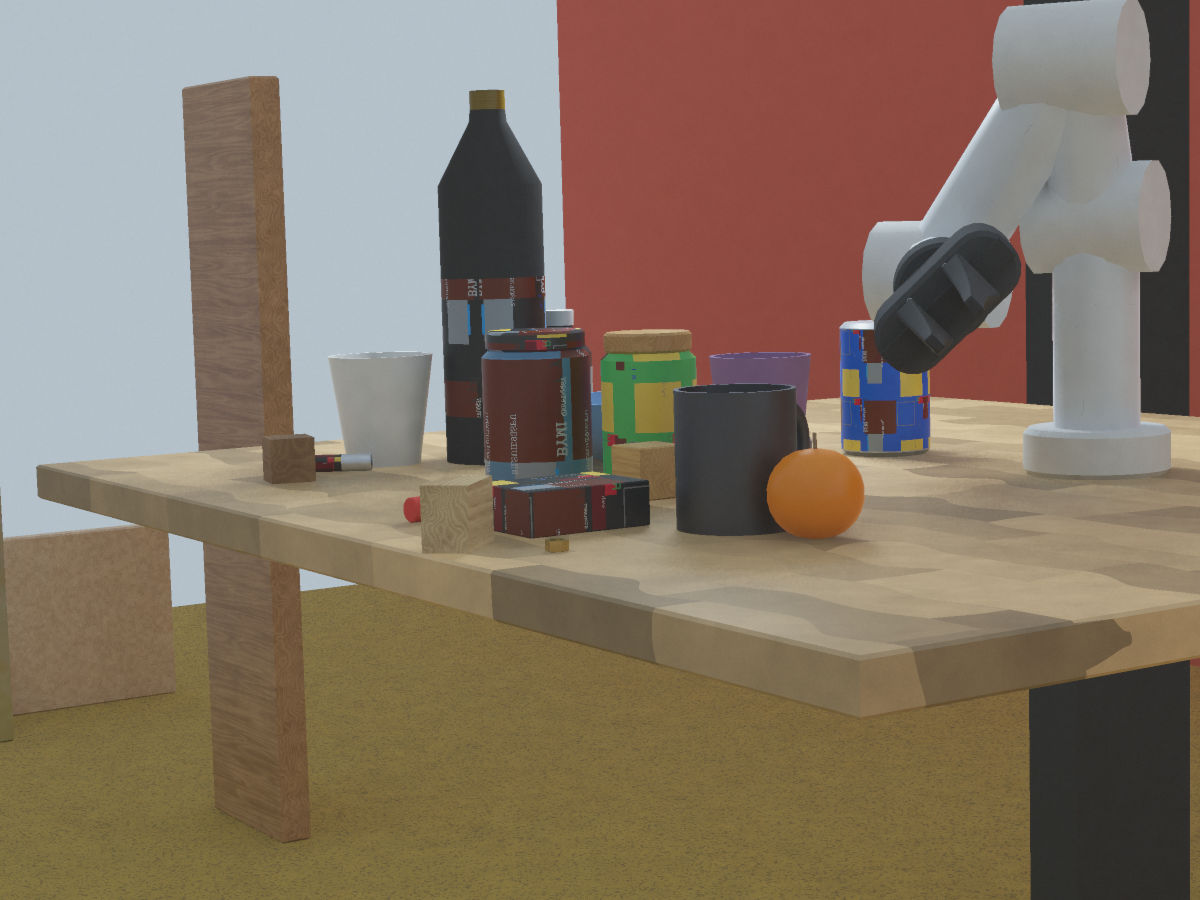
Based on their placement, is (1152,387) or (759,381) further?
(1152,387)

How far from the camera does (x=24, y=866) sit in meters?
3.730

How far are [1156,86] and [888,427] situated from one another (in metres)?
1.368

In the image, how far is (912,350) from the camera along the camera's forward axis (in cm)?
152.5

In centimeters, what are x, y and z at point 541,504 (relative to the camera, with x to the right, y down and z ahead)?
(-3.7, 3.5, 140.9)

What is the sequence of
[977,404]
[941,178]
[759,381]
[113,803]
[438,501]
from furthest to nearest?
1. [941,178]
2. [113,803]
3. [977,404]
4. [759,381]
5. [438,501]

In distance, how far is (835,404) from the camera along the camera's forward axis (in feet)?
7.713

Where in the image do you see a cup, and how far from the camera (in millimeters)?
(382, 404), 1841 millimeters

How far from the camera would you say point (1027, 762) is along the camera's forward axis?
4.245 m

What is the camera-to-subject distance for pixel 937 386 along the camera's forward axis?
5.714 m

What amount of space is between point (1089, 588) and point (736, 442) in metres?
0.292

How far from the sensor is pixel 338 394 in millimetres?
1859

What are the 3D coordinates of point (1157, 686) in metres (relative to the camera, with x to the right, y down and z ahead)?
(0.774, 0.328, 3.078)

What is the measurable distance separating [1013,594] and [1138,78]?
58.3 cm

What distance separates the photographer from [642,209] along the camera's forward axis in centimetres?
669.7

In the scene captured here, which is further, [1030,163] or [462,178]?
[462,178]

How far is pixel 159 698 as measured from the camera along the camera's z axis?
5.053 meters

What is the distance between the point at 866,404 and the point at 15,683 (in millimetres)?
3475
